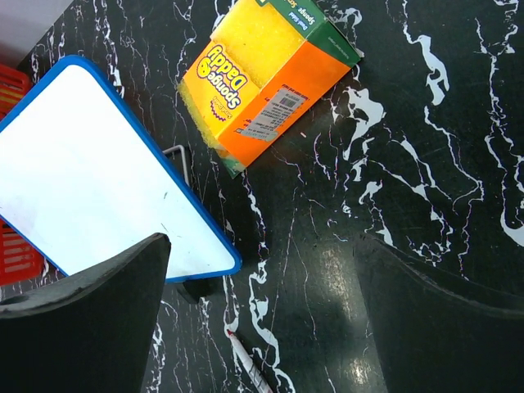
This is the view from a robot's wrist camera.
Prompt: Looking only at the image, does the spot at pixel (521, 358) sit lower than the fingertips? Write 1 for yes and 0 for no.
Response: 1

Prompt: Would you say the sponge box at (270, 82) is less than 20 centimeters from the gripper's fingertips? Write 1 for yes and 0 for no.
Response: 1

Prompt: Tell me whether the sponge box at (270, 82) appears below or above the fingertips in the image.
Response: above

